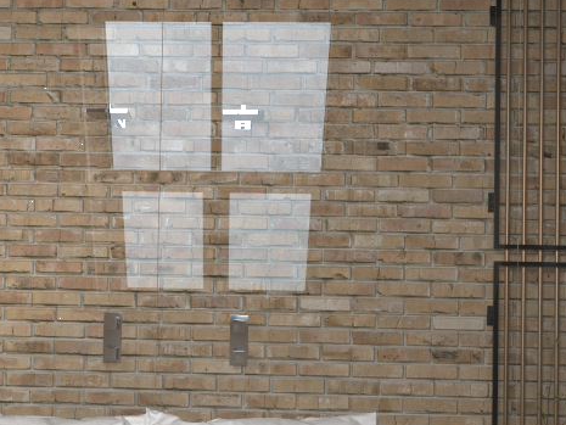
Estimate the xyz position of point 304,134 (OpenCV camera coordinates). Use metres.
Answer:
(0.08, -0.31, 4.33)

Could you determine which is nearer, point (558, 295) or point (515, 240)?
point (515, 240)

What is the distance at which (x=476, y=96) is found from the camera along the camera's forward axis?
4374mm

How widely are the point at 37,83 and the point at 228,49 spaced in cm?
78

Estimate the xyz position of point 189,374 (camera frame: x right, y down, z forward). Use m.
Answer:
(-0.37, 0.64, 4.23)

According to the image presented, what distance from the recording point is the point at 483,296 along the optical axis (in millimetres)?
4305

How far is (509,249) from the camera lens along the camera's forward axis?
432 cm

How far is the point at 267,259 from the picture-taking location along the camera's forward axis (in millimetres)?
4280

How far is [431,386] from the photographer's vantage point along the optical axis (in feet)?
14.0

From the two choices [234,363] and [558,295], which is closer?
[234,363]

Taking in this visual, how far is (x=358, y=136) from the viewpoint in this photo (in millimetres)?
4339

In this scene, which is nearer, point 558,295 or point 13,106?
point 13,106

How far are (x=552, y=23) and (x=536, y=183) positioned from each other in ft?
2.54

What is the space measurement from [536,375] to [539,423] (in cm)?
23

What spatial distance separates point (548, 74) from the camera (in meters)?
5.39

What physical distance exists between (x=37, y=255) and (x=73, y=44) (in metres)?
0.86

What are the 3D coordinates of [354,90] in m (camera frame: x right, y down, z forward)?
(0.28, -0.48, 4.36)

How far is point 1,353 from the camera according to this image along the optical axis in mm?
4200

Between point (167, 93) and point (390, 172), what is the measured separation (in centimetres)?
94

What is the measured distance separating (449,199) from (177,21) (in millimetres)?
1292

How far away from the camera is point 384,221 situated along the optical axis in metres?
4.31
